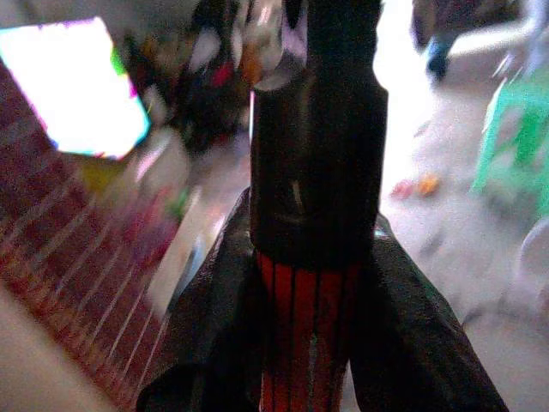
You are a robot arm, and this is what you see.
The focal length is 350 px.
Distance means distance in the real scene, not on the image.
[INFO] pixel x=349, y=316 ↔ pixel x=117, y=249 distance: 25 in
[INFO] pixel x=17, y=320 ↔ pixel x=305, y=326 distance: 23 in
[INFO] pixel x=128, y=296 ↔ pixel x=28, y=286 distance: 8 in
[INFO] farther one between pixel x=17, y=320 and pixel x=128, y=296: Pixel x=128, y=296
[INFO] pixel x=117, y=249 camera distance: 25 in
[INFO] lens-to-pixel x=349, y=316 distance: 3 in
[INFO] farther object (pixel x=28, y=286 | pixel x=295, y=292): Pixel x=28, y=286
